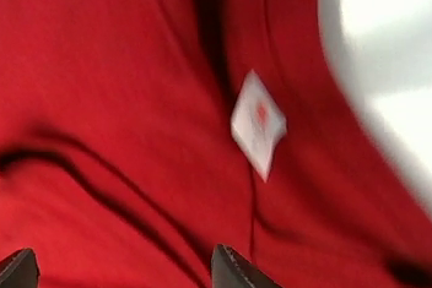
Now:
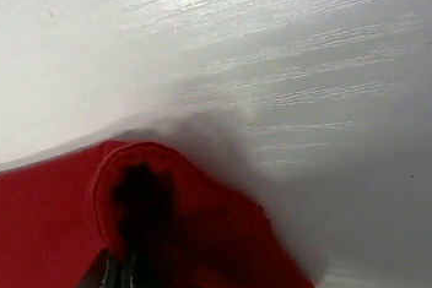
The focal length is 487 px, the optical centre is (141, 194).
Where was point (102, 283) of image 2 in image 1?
on the gripper
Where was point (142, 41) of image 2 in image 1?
out of view
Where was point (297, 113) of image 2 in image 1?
out of view
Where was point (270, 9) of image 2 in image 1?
out of view
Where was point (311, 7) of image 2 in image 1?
out of view
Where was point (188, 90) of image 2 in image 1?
out of view
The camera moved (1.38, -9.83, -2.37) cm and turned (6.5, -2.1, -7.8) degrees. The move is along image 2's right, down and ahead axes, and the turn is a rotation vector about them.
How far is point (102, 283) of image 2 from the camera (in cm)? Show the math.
In image 1: it moves with the camera, so can't triangulate
Depth by eye ≈ 11.2 cm
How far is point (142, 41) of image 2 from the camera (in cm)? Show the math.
In image 1: out of view, so can't triangulate
Depth by eye ≈ 13.3 cm
